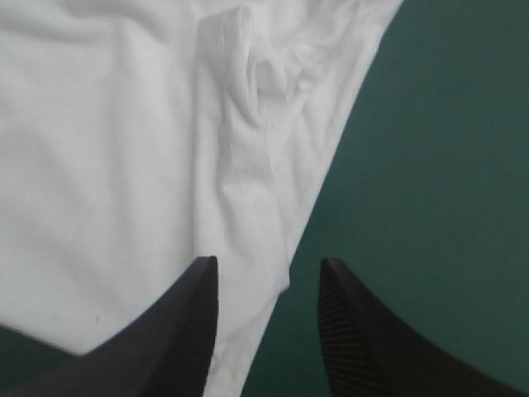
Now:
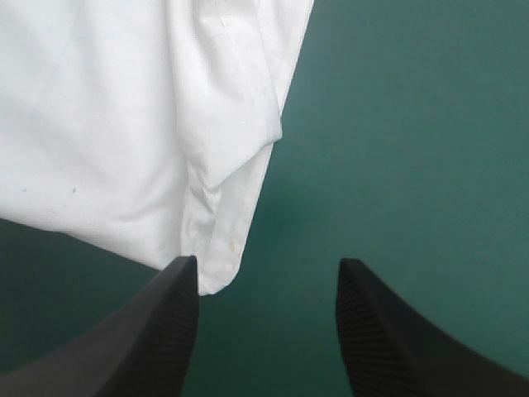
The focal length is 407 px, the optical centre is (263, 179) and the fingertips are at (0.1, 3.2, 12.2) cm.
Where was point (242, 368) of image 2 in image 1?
out of view
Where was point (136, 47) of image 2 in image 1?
[163, 199]
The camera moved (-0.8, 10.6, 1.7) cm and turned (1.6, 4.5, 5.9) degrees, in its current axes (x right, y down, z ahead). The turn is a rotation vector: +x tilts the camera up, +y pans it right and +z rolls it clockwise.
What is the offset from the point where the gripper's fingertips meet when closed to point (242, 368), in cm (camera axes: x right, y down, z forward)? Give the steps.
Same point in image 1: out of view, so can't triangulate
Depth: about 25.9 cm
Right of the camera = (x - centre x) * depth / focal length = (242 - 263) * 25.9 / 407 = -1.3 cm
Down from the camera = (y - centre y) * depth / focal length = (368 - 179) * 25.9 / 407 = 12.0 cm
From the fingertips = (right, down, depth) - fingertips = (-1.3, 12.0, 25.9) - (0.1, 3.2, 12.2) = (-1.4, 8.8, 13.7) cm
Between the fingers? no
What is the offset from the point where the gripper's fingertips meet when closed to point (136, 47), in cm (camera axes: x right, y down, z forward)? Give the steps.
Same point in image 1: (163, 199)
Lens distortion: small
With the camera's turn undone = (163, 199) rotated by (-1.6, -4.5, -5.9) degrees = (131, 223)
Shift in y = 223 - 47 = 176 px
Pixels from centre = 223 - 179 = 44 px
Depth = (focal length * move down - pixels from centre * move ahead) / shift = (407 * 10.6 - 44 * 1.7) / 176 = (4314.2 - 74.8) / 176 = 4239.4 / 176 = 24.1 cm
Right of the camera: about -7.4 cm
Down from the camera: about -7.7 cm
From the fingertips = (right, down, depth) - fingertips = (-7.4, -7.7, 24.1) - (0.1, 3.2, 12.2) = (-7.5, -10.9, 11.9) cm
Between the fingers? no
